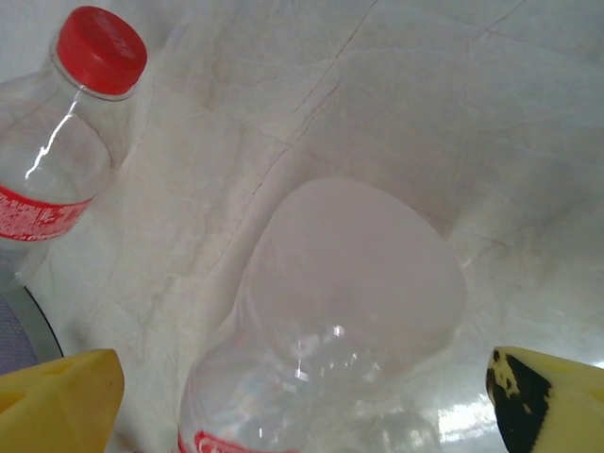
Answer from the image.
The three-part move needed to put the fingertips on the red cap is 73mm left, 71mm up and 80mm forward.
